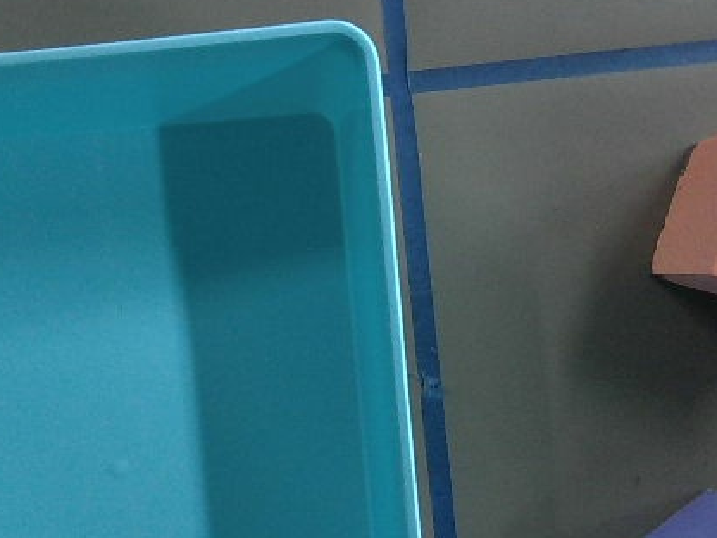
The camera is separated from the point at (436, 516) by 14.4 inches.
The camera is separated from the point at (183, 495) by 14.0 inches.
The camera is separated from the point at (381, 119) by 10.2 inches.
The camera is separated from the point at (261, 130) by 14.0 inches.
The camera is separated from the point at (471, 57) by 14.3 inches.
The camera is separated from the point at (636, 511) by 14.6 inches.
